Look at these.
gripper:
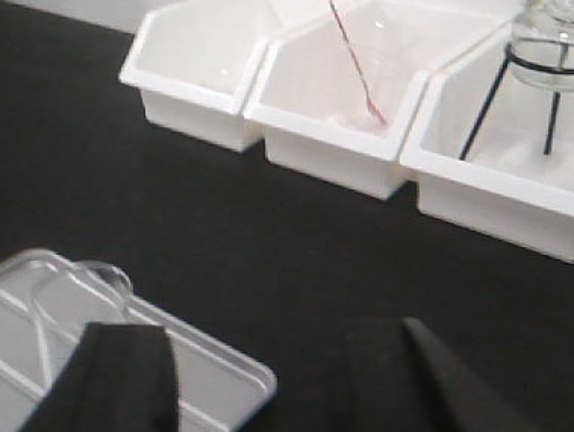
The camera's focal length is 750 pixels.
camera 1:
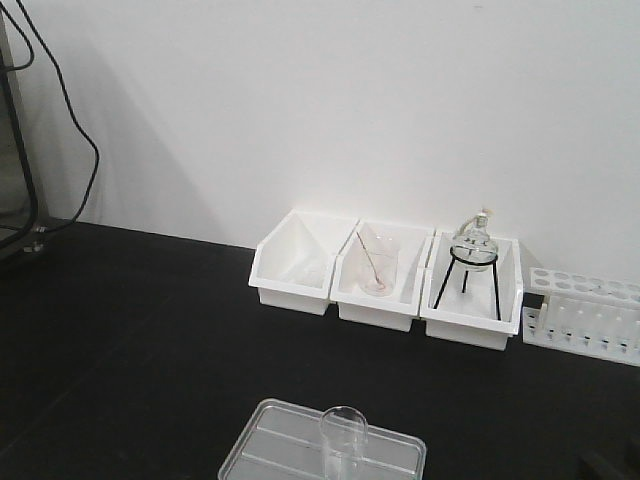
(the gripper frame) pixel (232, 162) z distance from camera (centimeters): 71.1
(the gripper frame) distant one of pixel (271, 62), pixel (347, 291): pixel (271, 62)
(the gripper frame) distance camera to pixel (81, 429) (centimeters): 8.6
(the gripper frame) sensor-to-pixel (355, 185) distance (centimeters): 66.8
